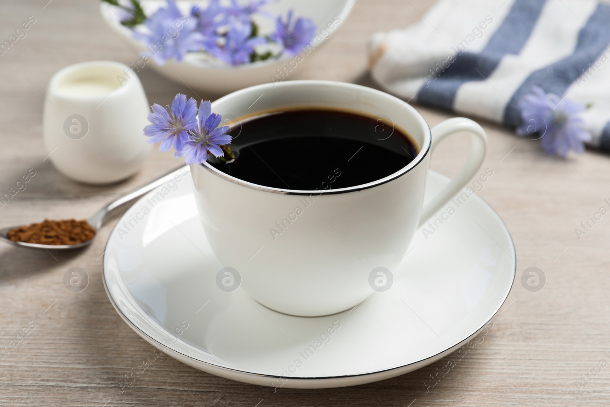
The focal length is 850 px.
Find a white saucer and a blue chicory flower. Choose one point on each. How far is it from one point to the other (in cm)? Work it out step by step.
White saucer: pixel (271, 338), depth ~ 29.4 cm
Blue chicory flower: pixel (554, 122), depth ~ 42.5 cm
Difference across the image ~ 16.2 cm
Depth difference = 42.5 - 29.4 = 13.1 cm
Distance = sqrt(difference across the image**2 + depth difference**2) = sqrt(16.2**2 + 13.1**2) = 20.8 cm
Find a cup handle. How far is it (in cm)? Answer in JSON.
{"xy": [467, 166], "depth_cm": 31.5}
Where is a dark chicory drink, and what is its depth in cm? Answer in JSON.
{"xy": [317, 149], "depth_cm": 31.8}
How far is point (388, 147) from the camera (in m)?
0.314
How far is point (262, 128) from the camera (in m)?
0.327
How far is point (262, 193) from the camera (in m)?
0.273
